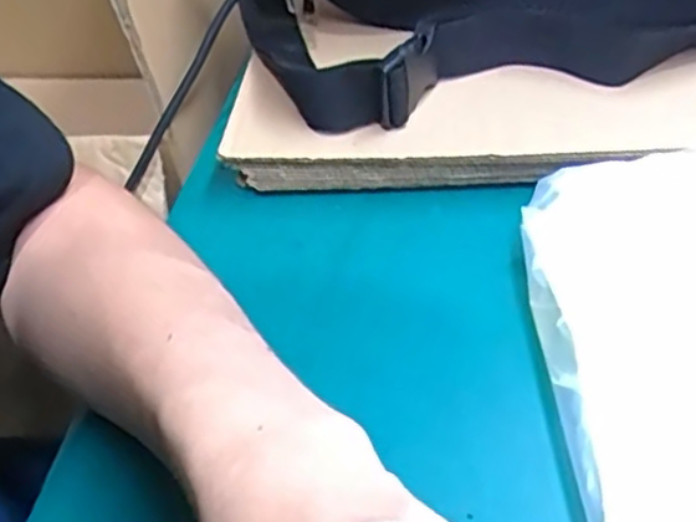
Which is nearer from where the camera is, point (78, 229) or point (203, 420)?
point (203, 420)

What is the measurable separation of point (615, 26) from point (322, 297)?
215mm

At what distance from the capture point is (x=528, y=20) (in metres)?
0.426

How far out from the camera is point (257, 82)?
476mm

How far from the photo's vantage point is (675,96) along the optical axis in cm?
42.1

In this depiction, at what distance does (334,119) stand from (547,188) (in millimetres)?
125

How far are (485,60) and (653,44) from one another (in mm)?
90

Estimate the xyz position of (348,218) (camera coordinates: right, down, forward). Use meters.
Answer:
(0.001, -0.023, 0.420)

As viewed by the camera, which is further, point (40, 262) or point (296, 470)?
point (40, 262)

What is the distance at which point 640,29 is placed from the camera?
0.415m

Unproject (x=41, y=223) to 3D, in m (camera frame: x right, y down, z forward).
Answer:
(-0.127, -0.016, 0.340)

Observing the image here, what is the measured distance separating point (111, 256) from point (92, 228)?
2.3 centimetres

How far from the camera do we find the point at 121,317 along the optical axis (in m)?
0.291

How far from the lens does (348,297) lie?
15.31 inches

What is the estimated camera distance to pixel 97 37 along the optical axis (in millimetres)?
878

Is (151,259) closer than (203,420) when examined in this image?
No

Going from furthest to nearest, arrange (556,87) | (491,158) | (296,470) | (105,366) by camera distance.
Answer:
(556,87), (491,158), (105,366), (296,470)

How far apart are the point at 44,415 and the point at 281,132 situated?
0.837 ft

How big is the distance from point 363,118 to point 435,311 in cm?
11.4

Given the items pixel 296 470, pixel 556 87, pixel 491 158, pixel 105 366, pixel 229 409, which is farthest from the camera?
pixel 556 87

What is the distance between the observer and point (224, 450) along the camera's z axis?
0.754ft

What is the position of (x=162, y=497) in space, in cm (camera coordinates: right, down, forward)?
(-6.9, 8.8, 30.6)

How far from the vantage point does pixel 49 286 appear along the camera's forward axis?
320 mm
